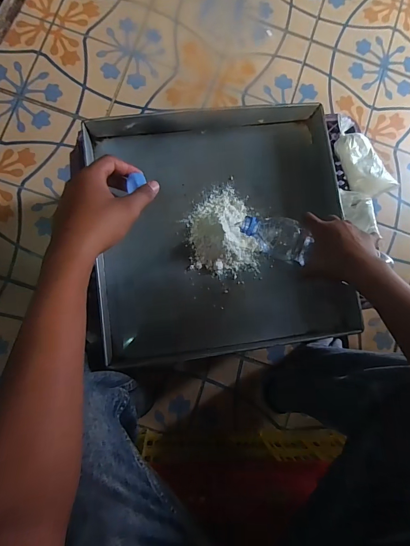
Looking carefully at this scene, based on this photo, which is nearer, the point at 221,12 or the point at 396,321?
the point at 396,321

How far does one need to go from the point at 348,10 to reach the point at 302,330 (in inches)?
44.05

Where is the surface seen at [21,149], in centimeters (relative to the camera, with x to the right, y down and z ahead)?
(-52.0, -35.2, 91.5)

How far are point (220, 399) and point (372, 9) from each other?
1.346 m

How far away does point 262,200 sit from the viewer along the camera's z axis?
2.158ft

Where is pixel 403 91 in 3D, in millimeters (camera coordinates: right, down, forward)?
(638, -587, 1058)

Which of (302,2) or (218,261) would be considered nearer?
(218,261)

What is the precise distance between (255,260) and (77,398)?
0.421 metres

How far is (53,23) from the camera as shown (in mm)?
964

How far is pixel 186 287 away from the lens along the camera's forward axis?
2.022 feet

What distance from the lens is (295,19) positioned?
1.052 metres

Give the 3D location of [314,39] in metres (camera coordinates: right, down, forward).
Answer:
(0.351, -0.749, 1.051)

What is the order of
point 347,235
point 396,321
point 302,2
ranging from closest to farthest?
point 396,321, point 347,235, point 302,2

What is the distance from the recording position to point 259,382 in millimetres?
872

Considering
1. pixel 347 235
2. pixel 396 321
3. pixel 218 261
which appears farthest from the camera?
pixel 218 261

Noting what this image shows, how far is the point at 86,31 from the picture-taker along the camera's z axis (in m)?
0.971

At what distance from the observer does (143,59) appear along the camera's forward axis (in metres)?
1.000

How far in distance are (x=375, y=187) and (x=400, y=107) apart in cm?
61.0

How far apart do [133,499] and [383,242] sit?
940mm

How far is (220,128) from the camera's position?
2.161 ft

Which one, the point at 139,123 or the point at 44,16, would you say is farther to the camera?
the point at 44,16

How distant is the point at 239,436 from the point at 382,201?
80.1 cm

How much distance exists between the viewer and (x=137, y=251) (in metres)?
0.610
